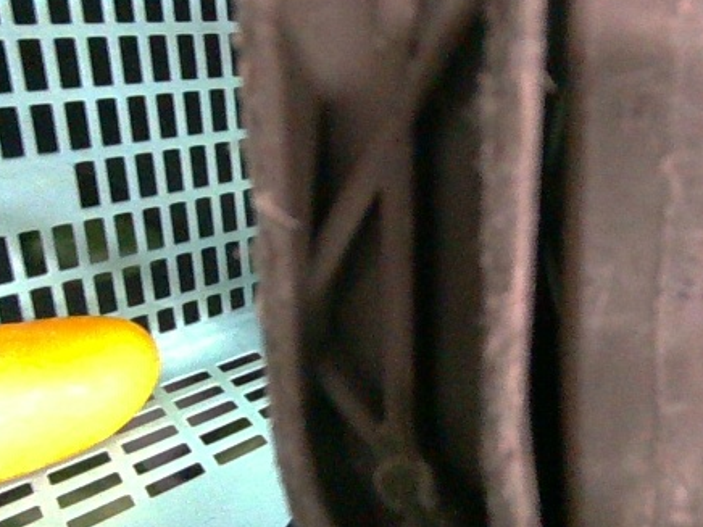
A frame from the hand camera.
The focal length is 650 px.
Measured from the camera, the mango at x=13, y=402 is 245 mm away.
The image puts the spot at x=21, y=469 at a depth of 254 mm.
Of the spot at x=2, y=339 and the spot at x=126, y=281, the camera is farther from the spot at x=126, y=281.
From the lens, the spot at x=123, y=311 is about 311 mm away.
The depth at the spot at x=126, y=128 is 293 mm.
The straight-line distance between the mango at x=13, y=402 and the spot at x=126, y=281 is 78 mm.
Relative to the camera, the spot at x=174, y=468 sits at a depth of 275 mm.
